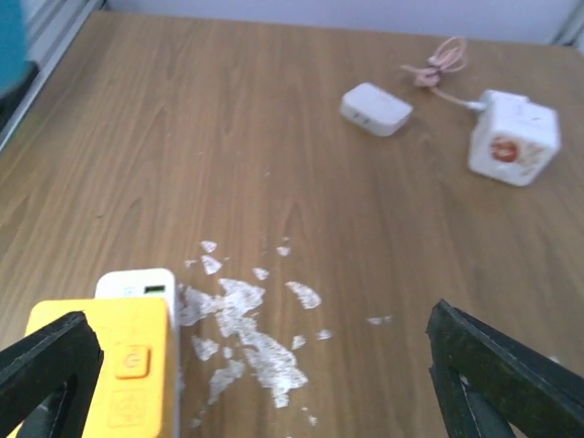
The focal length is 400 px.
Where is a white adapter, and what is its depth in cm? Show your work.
Location: (369, 107)
Edge pixels: (345, 94), (402, 125)
Apparent size = sqrt((402 - 345)^2 + (125 - 94)^2) = 65 px
Real size: about 6.8 cm
Distance = focal length * real size / apparent size = 400 * 6.8 / 65 = 41.8 cm
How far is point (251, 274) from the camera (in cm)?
29.6
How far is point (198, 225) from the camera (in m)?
0.321
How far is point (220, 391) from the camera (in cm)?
24.2
